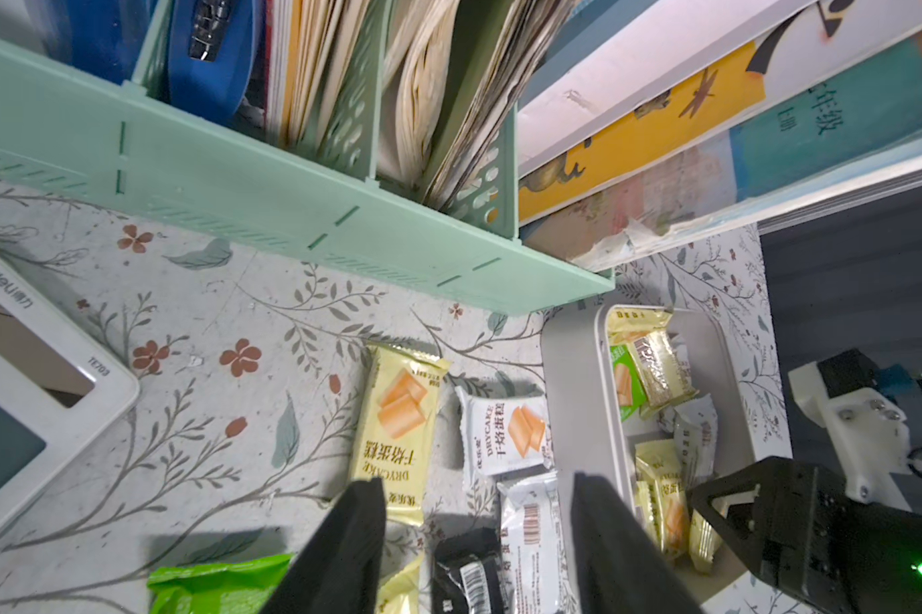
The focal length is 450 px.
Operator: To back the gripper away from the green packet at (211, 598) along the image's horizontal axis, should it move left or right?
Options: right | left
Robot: right
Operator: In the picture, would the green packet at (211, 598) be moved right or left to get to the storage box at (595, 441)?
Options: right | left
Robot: right
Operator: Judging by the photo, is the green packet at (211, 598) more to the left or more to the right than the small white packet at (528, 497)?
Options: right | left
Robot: left
